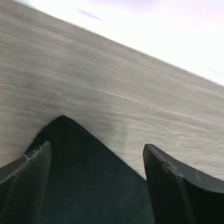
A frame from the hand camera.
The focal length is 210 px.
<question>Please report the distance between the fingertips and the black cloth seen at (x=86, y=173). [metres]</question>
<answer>Approximately 0.032 metres.</answer>
